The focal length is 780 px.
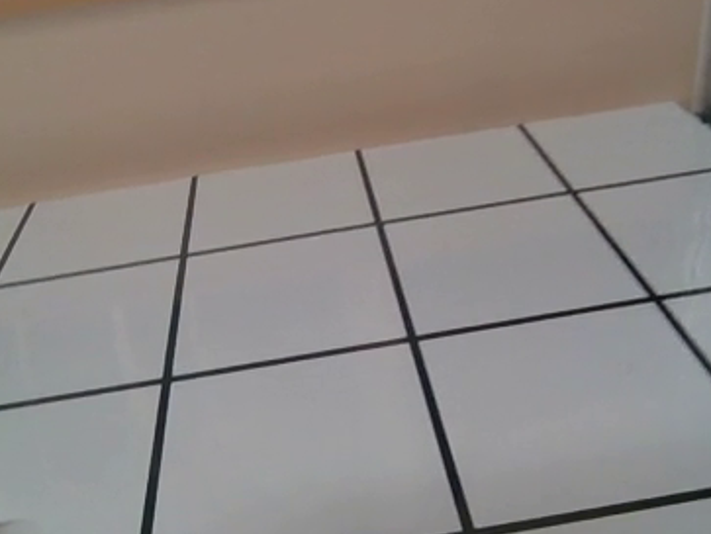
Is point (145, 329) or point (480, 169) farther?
point (480, 169)

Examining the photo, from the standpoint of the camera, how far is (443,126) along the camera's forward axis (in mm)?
504

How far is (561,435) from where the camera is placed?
0.833ft

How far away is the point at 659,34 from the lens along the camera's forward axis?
1.627 ft

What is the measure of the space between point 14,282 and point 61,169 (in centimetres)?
12.3

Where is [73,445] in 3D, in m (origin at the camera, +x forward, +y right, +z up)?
(0.279, -0.104, -0.066)

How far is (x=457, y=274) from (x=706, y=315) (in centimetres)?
10.3

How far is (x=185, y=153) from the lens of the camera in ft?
1.627

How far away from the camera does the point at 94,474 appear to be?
265 mm

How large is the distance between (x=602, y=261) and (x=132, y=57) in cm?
29.8

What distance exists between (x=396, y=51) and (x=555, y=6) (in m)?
0.099

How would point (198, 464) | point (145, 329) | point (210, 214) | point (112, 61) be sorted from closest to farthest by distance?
1. point (198, 464)
2. point (145, 329)
3. point (210, 214)
4. point (112, 61)

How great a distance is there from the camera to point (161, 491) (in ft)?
0.832

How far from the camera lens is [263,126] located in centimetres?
49.4

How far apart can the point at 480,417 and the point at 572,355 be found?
0.049m

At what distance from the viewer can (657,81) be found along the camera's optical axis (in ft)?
1.668

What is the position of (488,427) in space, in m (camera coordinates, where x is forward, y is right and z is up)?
(0.261, 0.046, -0.055)

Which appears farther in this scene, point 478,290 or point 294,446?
point 478,290

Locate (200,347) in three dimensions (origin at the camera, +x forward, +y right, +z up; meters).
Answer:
(0.322, -0.065, -0.034)

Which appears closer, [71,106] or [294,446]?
[294,446]

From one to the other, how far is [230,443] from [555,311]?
0.140 metres

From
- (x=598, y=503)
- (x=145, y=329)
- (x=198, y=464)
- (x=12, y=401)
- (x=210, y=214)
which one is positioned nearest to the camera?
(x=598, y=503)

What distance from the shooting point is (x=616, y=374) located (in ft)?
0.907
